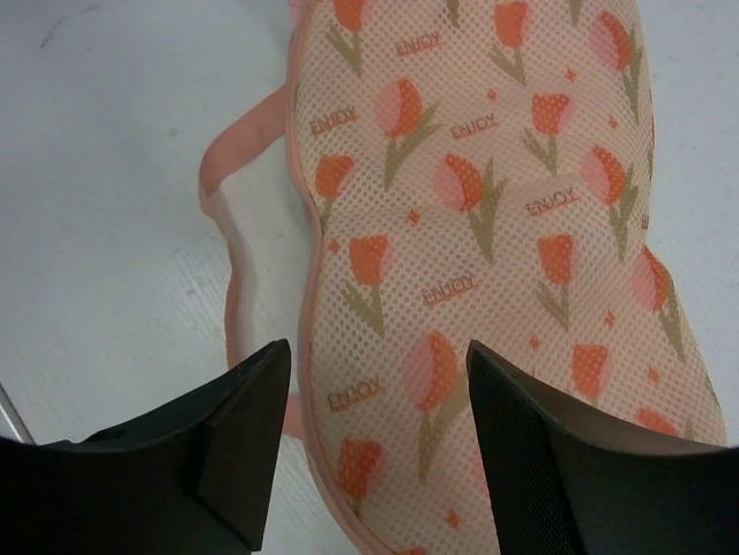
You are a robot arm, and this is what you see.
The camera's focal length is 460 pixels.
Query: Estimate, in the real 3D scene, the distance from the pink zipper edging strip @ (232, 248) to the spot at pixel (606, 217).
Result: Approximately 18.1 cm
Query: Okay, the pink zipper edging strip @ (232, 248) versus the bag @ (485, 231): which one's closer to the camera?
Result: The bag
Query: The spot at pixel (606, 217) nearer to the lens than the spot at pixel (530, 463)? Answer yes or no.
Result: No
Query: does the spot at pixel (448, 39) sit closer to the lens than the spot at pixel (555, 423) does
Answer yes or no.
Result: No
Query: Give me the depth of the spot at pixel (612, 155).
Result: Approximately 20.1 cm
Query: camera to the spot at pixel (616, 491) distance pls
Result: Approximately 5.4 cm
